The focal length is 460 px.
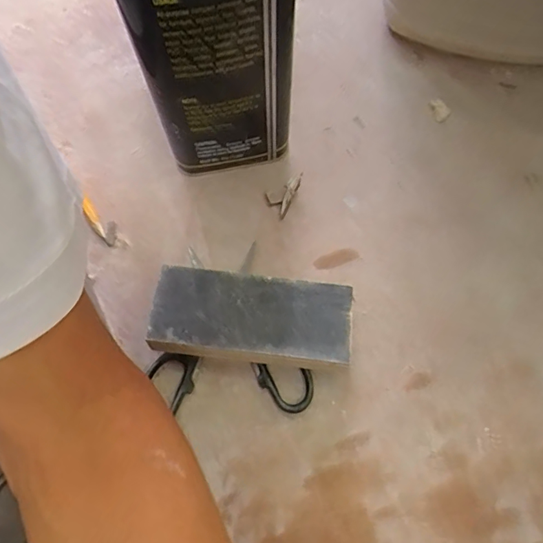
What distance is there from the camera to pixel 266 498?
27.9 centimetres

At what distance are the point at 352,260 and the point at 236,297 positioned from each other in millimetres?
92

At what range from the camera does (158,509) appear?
0.179 m

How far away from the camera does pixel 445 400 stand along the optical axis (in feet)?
0.971

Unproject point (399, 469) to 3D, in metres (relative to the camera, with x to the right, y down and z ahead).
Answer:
(0.079, 0.122, 0.283)

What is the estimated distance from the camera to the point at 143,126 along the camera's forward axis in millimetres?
363

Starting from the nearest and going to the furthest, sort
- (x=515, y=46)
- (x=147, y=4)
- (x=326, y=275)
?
1. (x=147, y=4)
2. (x=326, y=275)
3. (x=515, y=46)

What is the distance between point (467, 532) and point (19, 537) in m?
0.245

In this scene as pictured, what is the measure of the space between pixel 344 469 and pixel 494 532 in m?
0.094

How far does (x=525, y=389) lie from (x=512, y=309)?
0.054 meters

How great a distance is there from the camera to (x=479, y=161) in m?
0.366

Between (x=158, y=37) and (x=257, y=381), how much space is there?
0.204 meters

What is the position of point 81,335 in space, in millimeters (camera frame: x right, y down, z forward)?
(-78, 26, 190)

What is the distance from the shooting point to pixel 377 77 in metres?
0.388

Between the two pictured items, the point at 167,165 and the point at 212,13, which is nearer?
the point at 212,13

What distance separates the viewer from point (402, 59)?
1.285 ft

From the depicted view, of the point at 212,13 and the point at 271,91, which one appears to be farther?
the point at 271,91

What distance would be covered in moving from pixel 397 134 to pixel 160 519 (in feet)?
1.036

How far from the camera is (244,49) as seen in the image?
241mm

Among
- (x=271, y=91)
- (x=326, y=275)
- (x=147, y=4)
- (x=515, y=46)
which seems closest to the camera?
(x=147, y=4)

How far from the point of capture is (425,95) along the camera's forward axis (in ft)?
1.237

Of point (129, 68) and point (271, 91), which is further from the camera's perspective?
point (129, 68)

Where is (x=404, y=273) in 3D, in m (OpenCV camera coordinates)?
(0.093, 0.002, 0.320)
